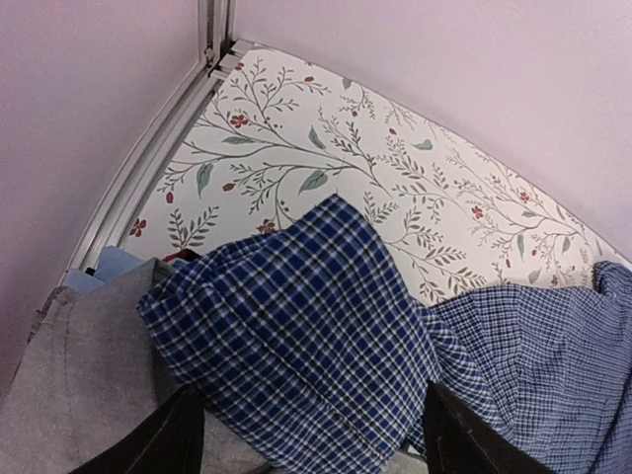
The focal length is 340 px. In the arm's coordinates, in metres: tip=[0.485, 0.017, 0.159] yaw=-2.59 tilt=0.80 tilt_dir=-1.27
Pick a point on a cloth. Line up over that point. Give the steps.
Cloth: at (299, 335)
Going straight down, the gripper lands at: (304, 396)
Gap right in the picture ≈ -0.004 m
Gap up in the picture ≈ 0.021 m
Picture right, in the arm's axes = (cos(yaw), sin(yaw)) = (cos(-2.59), sin(-2.59)) = (-0.852, -0.524)
Picture up, in the arm's axes = (-sin(yaw), cos(yaw)) = (0.524, -0.852)
Move = gap right * picture right + gap up * picture up = -0.004 * (-0.852, -0.524) + 0.021 * (0.524, -0.852) = (0.014, -0.016) m
Target = tip + move = (0.485, 0.017) + (0.014, -0.016) = (0.499, 0.001) m
Distance to move = sqrt(0.014^2 + (-0.016)^2) = 0.021 m
Lined up before moving (within 0.02 m)? 0.021 >= 0.02, so no
